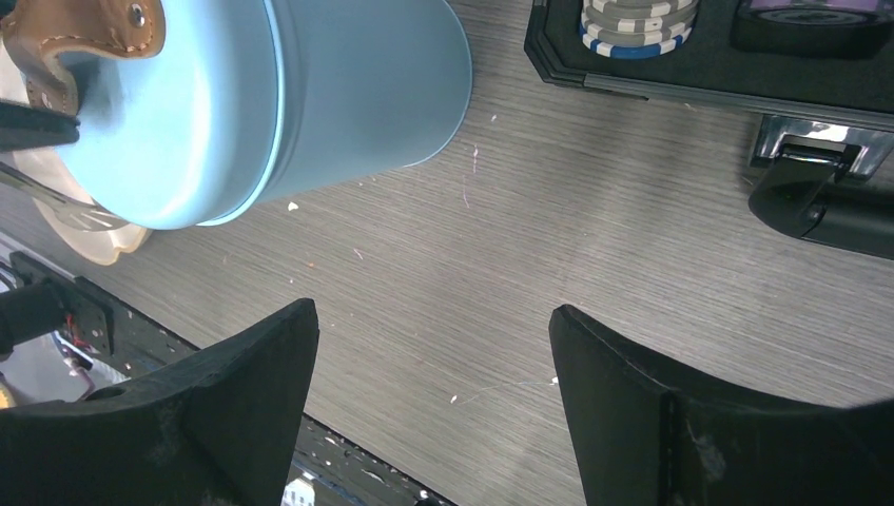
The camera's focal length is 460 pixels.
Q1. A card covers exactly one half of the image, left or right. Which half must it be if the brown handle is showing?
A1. right

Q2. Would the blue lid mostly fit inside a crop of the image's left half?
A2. yes

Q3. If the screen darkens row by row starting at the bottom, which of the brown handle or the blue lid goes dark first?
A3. the blue lid

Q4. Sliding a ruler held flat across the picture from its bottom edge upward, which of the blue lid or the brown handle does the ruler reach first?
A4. the blue lid

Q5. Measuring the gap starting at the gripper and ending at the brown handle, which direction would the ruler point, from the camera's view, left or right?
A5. left

